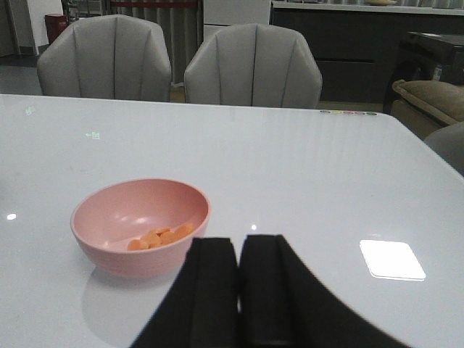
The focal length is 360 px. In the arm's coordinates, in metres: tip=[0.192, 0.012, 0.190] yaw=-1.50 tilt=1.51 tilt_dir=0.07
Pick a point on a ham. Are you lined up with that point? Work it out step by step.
Ham: at (159, 238)
Where the gripper would land, going straight down: below the picture
Offset right in the picture ~ -0.081 m
Offset up in the picture ~ 0.218 m
Picture right, in the arm's axes = (cos(yaw), sin(yaw)) = (cos(-1.50), sin(-1.50)) = (0.071, -0.997)
Picture up, in the arm's axes = (-sin(yaw), cos(yaw)) = (0.997, 0.071)
Move = offset right * picture right + offset up * picture up = -0.081 * (0.071, -0.997) + 0.218 * (0.997, 0.071) = (0.212, 0.096) m
New position = tip + move = (0.192, 0.012) + (0.212, 0.096) = (0.404, 0.108) m
Length of the move = sqrt(0.212**2 + 0.096**2) = 0.233 m
Lined up (within 0.02 m)? 0.233 >= 0.02, so no
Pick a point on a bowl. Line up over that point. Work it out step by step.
Bowl: at (141, 225)
Where the gripper would land, going straight down: below the picture
Offset right in the picture ~ -0.101 m
Offset up in the picture ~ 0.229 m
Picture right, in the arm's axes = (cos(yaw), sin(yaw)) = (cos(-1.50), sin(-1.50)) = (0.071, -0.997)
Picture up, in the arm's axes = (-sin(yaw), cos(yaw)) = (0.997, 0.071)
Move = offset right * picture right + offset up * picture up = -0.101 * (0.071, -0.997) + 0.229 * (0.997, 0.071) = (0.221, 0.117) m
New position = tip + move = (0.192, 0.012) + (0.221, 0.117) = (0.413, 0.129) m
Length of the move = sqrt(0.221**2 + 0.117**2) = 0.250 m
Already lined up (within 0.02 m)? 0.250 >= 0.02, so no
